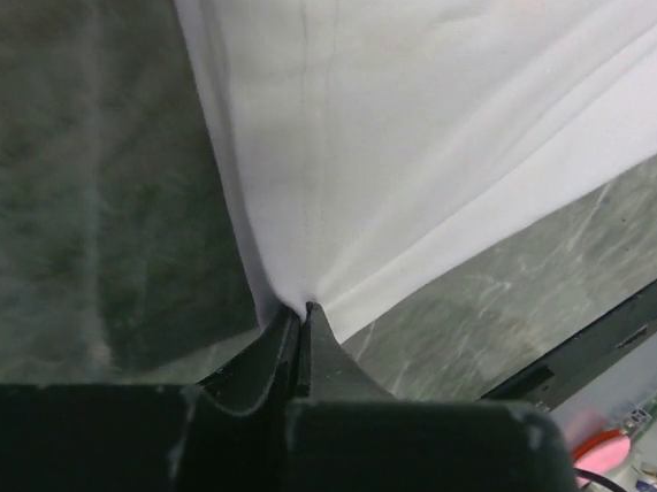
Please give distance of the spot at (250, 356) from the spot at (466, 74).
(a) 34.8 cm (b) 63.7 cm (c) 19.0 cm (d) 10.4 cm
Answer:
d
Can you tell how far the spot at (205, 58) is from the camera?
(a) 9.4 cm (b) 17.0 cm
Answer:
a
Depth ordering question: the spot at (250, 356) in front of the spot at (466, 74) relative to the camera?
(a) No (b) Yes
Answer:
b
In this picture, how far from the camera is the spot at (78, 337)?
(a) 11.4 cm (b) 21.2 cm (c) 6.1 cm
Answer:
a
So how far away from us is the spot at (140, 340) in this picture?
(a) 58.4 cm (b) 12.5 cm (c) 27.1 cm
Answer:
b
